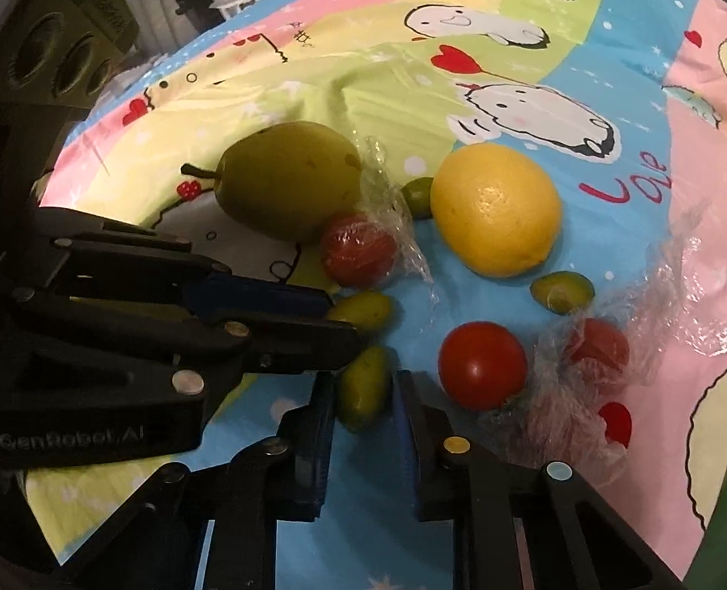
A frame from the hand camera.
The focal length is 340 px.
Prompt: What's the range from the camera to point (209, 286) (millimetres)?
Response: Approximately 109 millimetres.

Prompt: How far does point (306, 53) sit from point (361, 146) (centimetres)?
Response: ~19.0 centimetres

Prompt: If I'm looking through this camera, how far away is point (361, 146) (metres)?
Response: About 0.173 metres from the camera.

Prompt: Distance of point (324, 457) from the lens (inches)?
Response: I'd estimate 3.2 inches.

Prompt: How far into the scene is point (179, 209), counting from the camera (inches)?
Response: Estimated at 5.8 inches.

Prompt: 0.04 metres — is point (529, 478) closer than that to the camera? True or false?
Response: False

